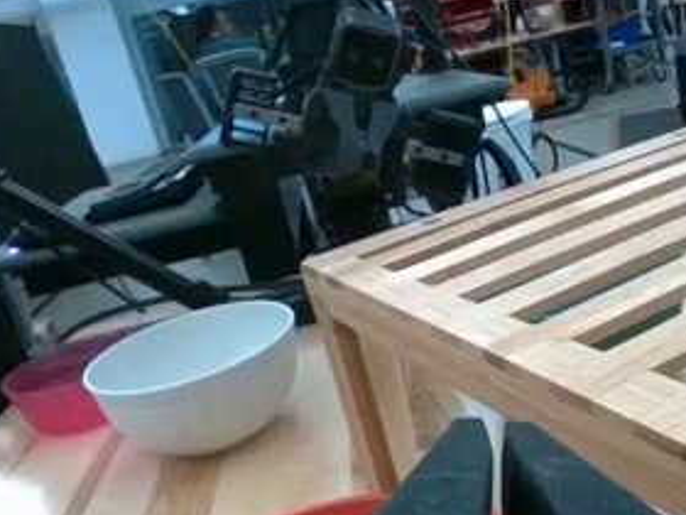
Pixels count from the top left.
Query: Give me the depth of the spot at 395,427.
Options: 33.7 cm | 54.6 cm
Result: 33.7 cm
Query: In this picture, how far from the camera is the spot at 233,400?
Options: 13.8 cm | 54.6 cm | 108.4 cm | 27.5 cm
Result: 54.6 cm
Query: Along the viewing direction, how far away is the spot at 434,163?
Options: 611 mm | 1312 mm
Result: 611 mm
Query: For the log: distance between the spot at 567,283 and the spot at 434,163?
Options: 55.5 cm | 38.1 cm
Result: 38.1 cm
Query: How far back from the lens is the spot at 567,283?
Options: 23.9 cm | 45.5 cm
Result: 23.9 cm
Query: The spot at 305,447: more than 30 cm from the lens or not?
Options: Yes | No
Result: Yes
